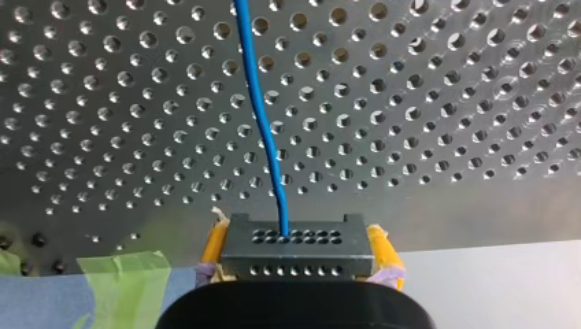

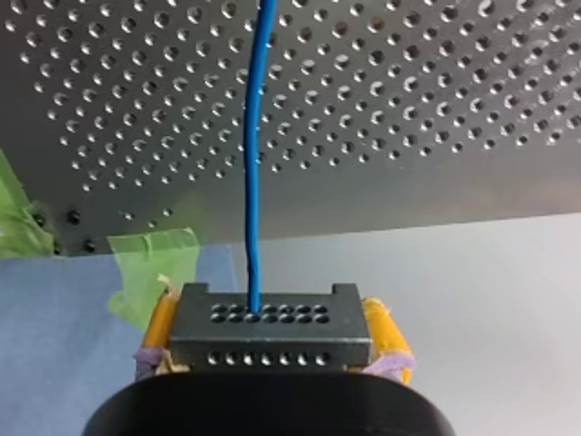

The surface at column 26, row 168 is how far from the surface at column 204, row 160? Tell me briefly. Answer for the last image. I get 12.5 cm.
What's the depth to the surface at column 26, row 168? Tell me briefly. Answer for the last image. 37.8 cm from the camera.
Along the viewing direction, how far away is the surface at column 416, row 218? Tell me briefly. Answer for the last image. That's 40.7 cm.
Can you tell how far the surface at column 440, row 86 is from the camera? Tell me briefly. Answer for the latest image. Somewhere near 34.0 cm.
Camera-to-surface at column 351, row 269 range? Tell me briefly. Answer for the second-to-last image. The depth is 10.1 cm.
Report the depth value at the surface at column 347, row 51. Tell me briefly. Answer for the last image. Its depth is about 32.6 cm.
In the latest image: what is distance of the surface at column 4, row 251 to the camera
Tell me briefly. It's roughly 43.2 cm from the lens.
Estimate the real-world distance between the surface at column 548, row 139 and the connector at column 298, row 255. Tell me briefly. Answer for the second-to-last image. 21.7 cm
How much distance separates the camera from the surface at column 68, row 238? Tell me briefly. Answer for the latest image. About 42.3 cm.
